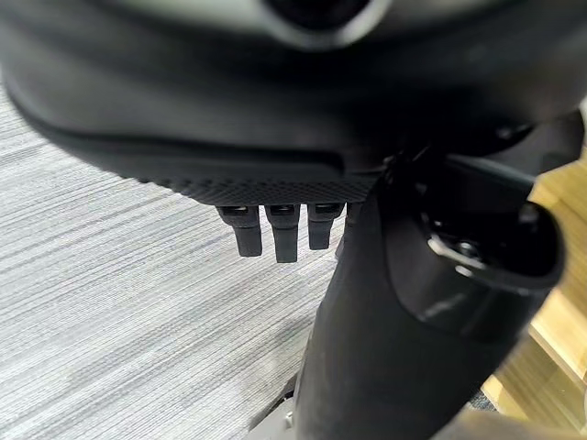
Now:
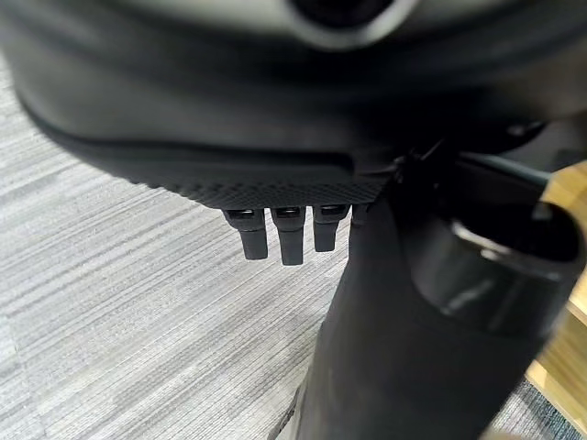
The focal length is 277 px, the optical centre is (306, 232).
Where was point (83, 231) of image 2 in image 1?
[58, 206]
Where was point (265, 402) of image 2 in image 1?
[221, 394]
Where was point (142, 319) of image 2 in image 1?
[106, 300]
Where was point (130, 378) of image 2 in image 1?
[87, 357]
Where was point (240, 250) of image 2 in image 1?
[216, 241]
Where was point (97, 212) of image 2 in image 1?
[75, 188]
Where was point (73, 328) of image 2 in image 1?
[35, 302]
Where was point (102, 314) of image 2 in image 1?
[66, 291]
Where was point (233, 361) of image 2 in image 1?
[193, 350]
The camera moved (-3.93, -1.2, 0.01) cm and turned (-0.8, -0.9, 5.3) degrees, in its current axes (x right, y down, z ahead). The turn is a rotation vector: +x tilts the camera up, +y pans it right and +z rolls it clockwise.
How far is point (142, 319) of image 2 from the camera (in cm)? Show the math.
Match in image 1: (106, 300)
Lens distortion: small
With the camera's turn undone = (106, 300) rotated by (0.8, 0.9, -5.3) degrees = (120, 313)
Disparity in x = 120 - 142 = -22 px
Pixels from centre = 120 - 306 = -186 px
Depth = (focal length * move right - pixels from centre * move ahead) / disparity = (277 * (-3.93) - (-186) * 0.01) / (-22) = (-1088.61 - (-1.86)) / (-22) = -1086.75 / (-22) = 49.4 cm
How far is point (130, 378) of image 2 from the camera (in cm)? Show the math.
Match in image 1: (87, 357)
Lens distortion: small
With the camera's turn undone = (87, 357) rotated by (0.8, 0.9, -5.3) degrees = (107, 370)
Disparity in x = 107 - 130 = -23 px
Pixels from centre = 107 - 306 = -199 px
Depth = (focal length * move right - pixels from centre * move ahead) / disparity = (277 * (-3.93) - (-199) * 0.01) / (-23) = (-1088.61 - (-1.99)) / (-23) = -1086.62 / (-23) = 47.2 cm
